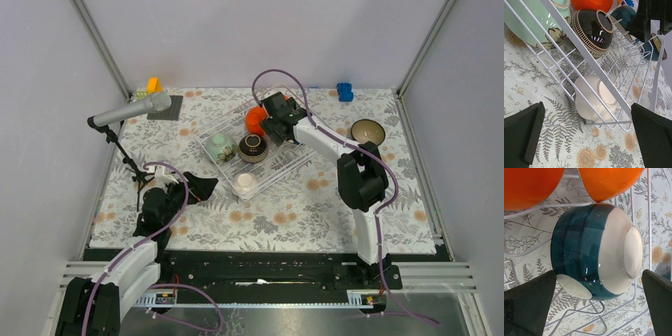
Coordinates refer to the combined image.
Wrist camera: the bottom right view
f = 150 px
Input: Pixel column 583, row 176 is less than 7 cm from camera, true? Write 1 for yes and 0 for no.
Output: 0
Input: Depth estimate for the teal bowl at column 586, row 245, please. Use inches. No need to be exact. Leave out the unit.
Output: 5
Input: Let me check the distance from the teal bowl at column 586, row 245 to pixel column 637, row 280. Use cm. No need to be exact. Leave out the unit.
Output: 23
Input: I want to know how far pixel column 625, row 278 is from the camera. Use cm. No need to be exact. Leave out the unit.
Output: 15
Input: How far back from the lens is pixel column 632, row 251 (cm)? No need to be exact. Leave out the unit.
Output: 15
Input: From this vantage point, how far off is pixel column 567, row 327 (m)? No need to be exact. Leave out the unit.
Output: 0.27
